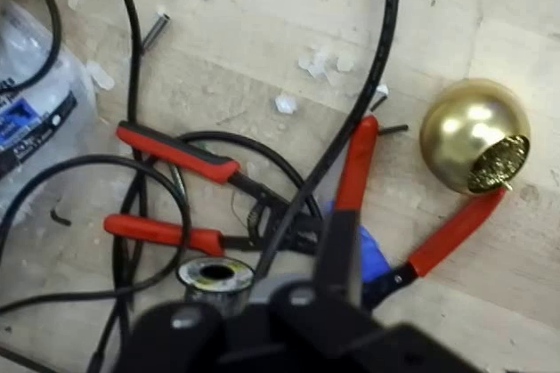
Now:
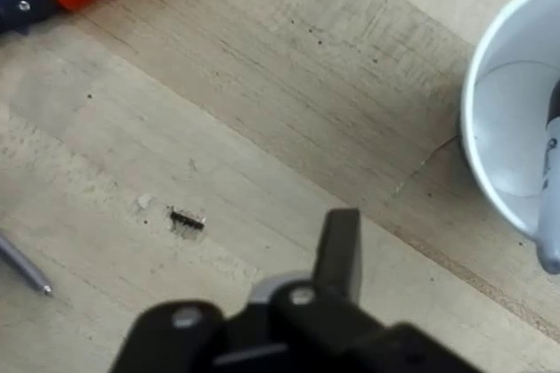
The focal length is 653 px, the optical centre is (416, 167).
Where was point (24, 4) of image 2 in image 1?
[398, 278]
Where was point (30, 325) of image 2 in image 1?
out of view
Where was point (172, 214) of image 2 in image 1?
[506, 372]
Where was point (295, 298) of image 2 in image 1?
on the gripper
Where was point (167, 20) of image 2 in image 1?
[479, 263]
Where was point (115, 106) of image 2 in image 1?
[459, 318]
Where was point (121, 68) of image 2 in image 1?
[457, 296]
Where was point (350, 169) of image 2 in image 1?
out of view
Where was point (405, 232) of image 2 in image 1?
out of view
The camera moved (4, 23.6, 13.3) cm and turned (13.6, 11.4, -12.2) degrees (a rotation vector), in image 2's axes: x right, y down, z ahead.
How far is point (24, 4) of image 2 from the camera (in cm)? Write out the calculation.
Match in image 1: (398, 278)
Lens distortion: small
With the camera's turn undone = (398, 278) rotated by (-13.6, -11.4, 12.2) degrees = (216, 431)
Parallax in y = 431 − 4 = 427 px
Pixels from centre = 431 − 167 = 264 px
Depth = (focal length × move down − pixels from centre × move ahead) ÷ parallax = (653 × 23.6 − 264 × 13.3) ÷ 427 = (15410.8 − 3511.2) ÷ 427 = 11899.6 ÷ 427 = 27.9 cm
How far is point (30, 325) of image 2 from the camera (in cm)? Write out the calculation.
Match in image 1: out of view, so can't triangulate
Depth by eye ≈ 28.8 cm
